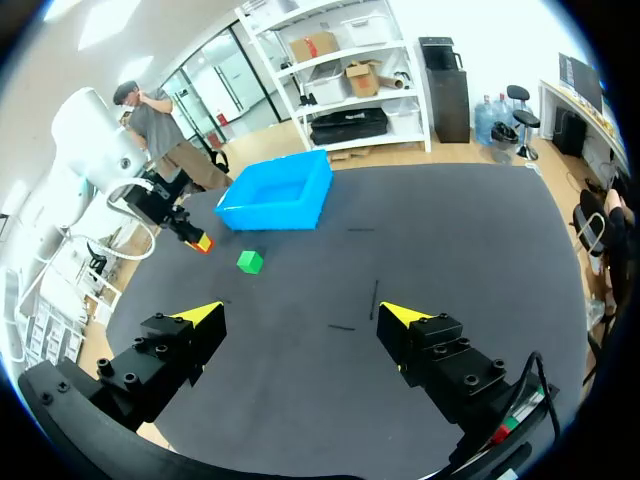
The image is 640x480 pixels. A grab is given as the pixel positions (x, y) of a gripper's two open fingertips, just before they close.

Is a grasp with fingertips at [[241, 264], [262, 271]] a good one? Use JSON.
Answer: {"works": true}

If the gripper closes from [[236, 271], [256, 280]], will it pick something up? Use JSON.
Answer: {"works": false, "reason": "slips"}

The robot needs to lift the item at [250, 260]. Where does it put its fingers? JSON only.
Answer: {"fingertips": [[246, 277], [260, 252]]}

